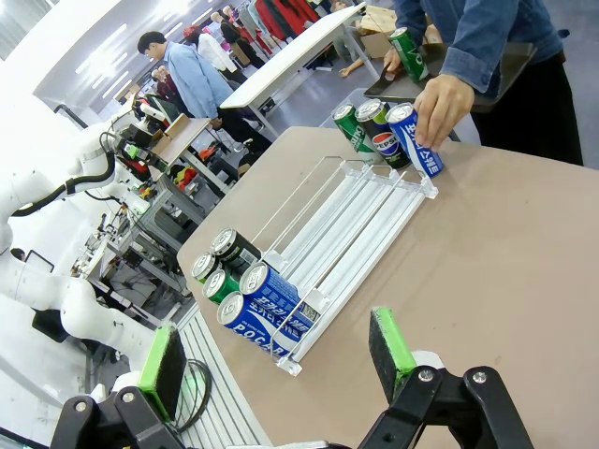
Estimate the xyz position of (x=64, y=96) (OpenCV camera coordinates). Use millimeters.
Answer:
(-3121, -1799, 3472)

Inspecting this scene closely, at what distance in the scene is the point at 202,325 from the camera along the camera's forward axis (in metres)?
1.002

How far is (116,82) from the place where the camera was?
3935mm

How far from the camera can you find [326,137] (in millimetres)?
915

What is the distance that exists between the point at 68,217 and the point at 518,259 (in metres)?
3.204

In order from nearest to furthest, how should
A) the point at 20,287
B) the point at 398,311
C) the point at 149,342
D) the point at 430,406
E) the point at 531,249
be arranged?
the point at 430,406
the point at 531,249
the point at 398,311
the point at 20,287
the point at 149,342

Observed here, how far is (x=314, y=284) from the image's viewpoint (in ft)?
1.885

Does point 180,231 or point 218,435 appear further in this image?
point 180,231

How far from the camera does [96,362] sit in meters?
3.167

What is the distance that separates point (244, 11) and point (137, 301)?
3580 mm

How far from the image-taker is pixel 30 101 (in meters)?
2.480

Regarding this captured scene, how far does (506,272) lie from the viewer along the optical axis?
14.87 inches

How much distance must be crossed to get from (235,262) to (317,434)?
316mm

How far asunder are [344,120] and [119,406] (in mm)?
624

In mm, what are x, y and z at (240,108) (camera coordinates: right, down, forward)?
(-396, -820, 2133)

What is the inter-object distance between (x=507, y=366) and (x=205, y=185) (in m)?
3.548

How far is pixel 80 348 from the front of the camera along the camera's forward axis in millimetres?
3199

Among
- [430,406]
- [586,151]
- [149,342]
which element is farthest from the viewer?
[586,151]

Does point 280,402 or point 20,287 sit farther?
point 20,287

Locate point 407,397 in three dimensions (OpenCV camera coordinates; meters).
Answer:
(0.030, 0.046, 0.085)

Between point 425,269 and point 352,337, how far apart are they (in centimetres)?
14.3

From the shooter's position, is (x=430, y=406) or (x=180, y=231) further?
(x=180, y=231)

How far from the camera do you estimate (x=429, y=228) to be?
50.4 centimetres
